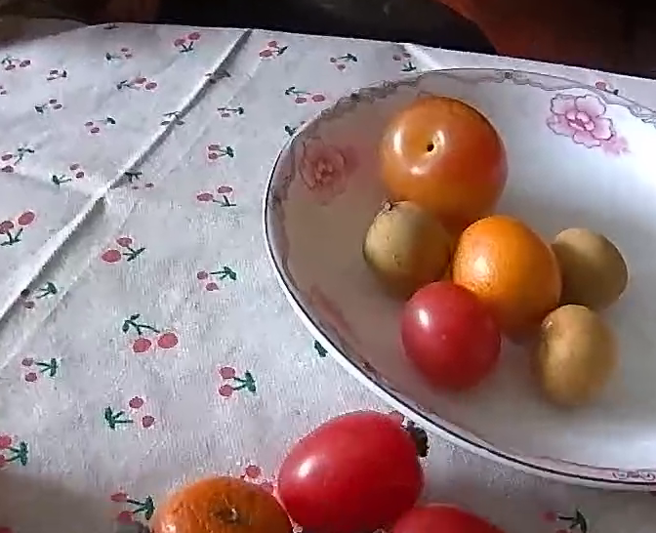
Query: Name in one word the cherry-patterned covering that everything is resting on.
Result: Tablecloth
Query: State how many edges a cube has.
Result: A cube has 12 edges.
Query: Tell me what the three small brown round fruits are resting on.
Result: The three small brown round fruits are on a plate.
Query: In the actual world, the spot at [199, 363] is how far from the tablecloth @ [38, 245]? Roughly is fine.
Result: 8 cm
Query: farther from camera: the spot at [199, 363] than the spot at [390, 510]? (Y/N)
Result: Y
Query: Estimate depth: the spot at [66, 140]. Roughly is fine.
Result: 29 cm
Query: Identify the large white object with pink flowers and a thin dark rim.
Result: It is a plate.
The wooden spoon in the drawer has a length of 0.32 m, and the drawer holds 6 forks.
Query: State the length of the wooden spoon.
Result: The wooden spoon is 0.32 m long.
Query: What's the depth of the tablecloth @ [38, 245] in this frame? Roughly is fine.
Result: 25 cm
